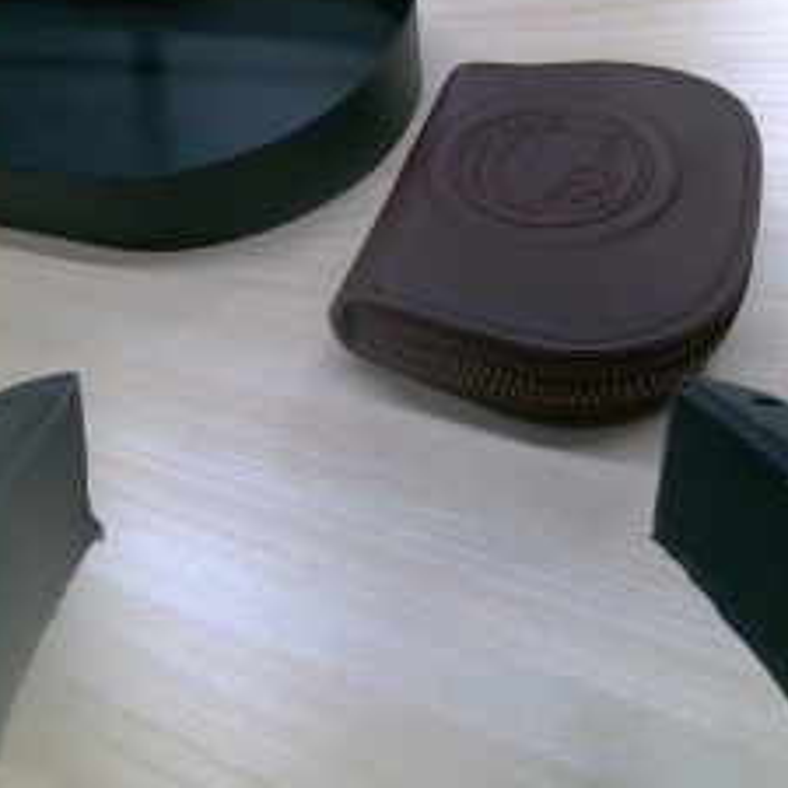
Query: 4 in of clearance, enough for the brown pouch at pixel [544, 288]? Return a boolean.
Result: true
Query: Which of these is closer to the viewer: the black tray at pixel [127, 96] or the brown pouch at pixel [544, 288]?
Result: It's the brown pouch.
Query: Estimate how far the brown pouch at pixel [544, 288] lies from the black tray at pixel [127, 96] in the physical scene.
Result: Roughly 19.4 cm.
